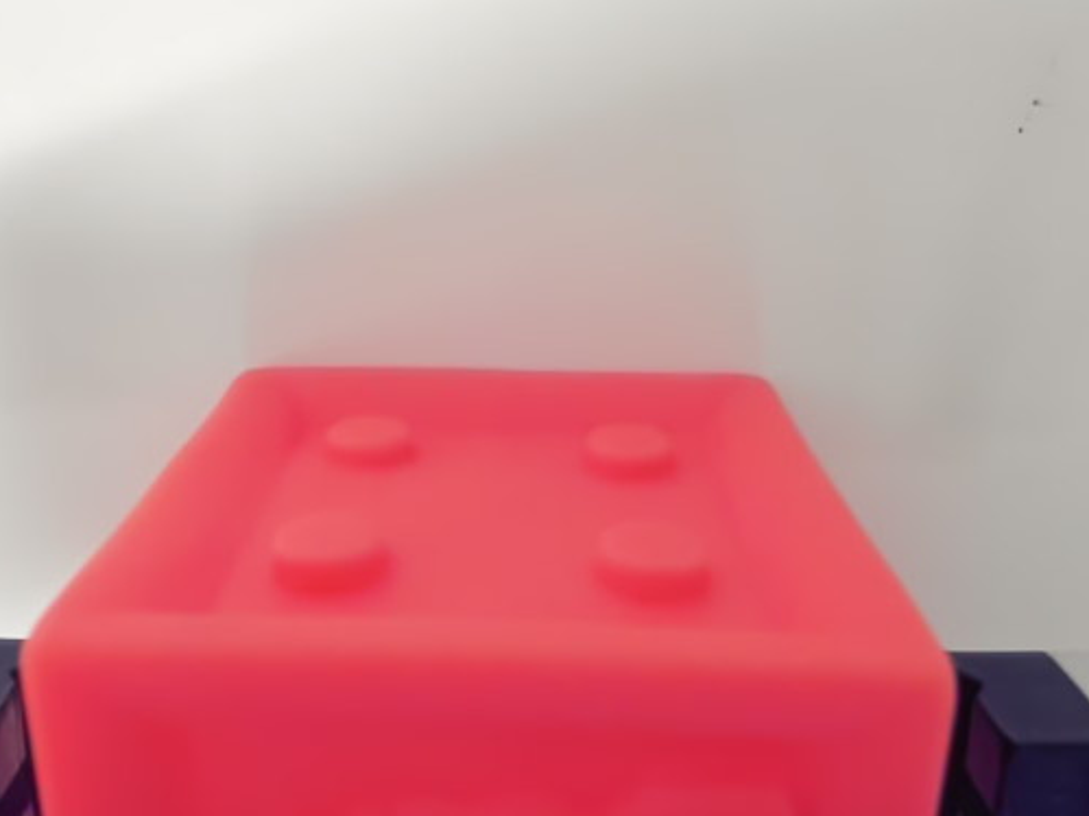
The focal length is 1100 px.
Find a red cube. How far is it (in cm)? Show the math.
Pixel: (431, 636)
Endpoints: (36, 636), (930, 636)
Size in pixels = 930 - 36 = 894 px
Real size ~ 5.6 cm
Depth = focal length * real size / size in pixels = 1100 * 5.6 / 894 = 6.9 cm
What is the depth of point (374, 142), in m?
0.106
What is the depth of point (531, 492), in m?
0.089
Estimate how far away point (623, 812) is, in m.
0.071
